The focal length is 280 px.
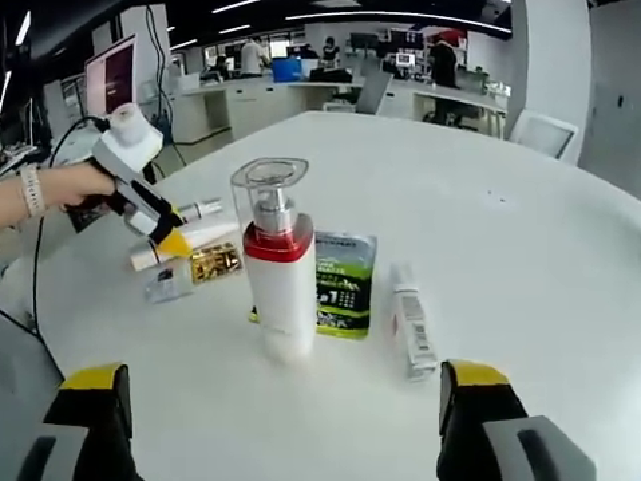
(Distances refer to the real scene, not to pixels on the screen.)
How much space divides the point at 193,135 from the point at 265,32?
3.048m

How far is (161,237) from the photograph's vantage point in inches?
11.94

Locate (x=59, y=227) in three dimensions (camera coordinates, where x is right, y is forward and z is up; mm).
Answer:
(-1543, 1154, 85)

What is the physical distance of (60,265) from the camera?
1.074ft

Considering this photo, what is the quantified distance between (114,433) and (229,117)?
126.93 inches

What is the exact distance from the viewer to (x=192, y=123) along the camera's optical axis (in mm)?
3197

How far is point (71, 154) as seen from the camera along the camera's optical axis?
1.472 feet

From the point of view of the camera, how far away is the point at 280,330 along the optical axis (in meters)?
0.199

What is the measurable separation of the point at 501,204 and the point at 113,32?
1.044 meters

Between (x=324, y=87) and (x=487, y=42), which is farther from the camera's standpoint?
(x=487, y=42)

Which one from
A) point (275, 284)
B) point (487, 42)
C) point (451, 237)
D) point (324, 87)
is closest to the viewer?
point (275, 284)

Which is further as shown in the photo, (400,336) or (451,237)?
(451,237)

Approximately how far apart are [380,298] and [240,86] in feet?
9.664

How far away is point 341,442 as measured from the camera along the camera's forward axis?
0.171 meters

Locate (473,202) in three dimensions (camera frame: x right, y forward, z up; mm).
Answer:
(280, 460, 67)

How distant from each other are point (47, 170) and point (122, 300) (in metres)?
0.184

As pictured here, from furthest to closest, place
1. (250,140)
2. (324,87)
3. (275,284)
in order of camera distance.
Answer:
(324,87) → (250,140) → (275,284)

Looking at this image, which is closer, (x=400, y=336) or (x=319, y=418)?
(x=319, y=418)

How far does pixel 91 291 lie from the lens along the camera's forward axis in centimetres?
28.8

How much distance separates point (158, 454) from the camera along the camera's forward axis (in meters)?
0.147

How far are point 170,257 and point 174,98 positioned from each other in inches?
141.81

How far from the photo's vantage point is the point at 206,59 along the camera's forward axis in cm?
436.0

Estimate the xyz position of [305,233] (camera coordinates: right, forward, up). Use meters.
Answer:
(-0.009, 0.168, 0.004)
